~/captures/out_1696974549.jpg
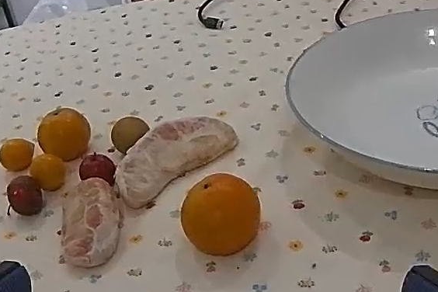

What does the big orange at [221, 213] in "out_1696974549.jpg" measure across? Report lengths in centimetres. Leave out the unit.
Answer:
4.2
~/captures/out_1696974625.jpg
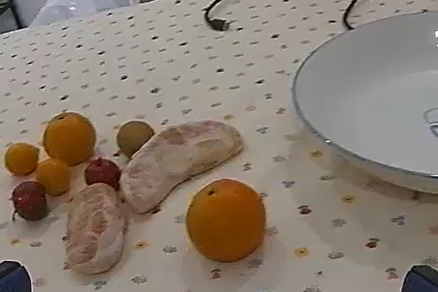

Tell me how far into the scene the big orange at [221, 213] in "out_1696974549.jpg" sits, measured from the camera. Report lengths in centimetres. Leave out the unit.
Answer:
29.0
